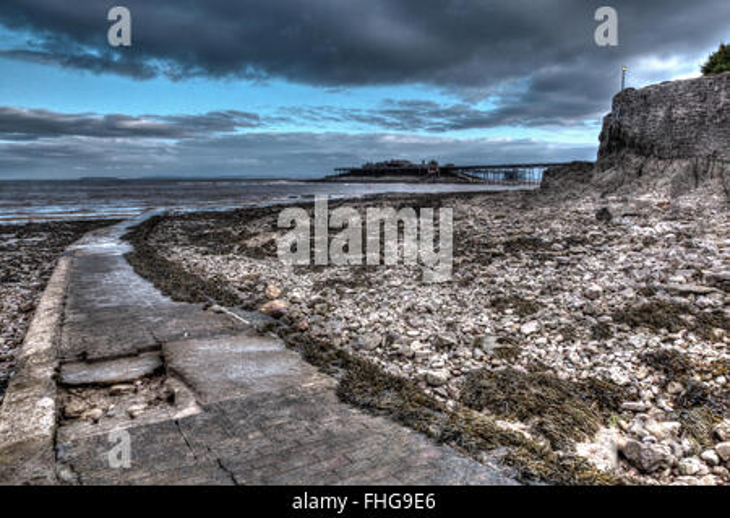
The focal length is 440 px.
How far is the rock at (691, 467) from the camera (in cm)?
309.6
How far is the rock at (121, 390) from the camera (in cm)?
392.6
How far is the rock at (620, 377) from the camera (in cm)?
446.9
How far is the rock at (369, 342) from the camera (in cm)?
566.2
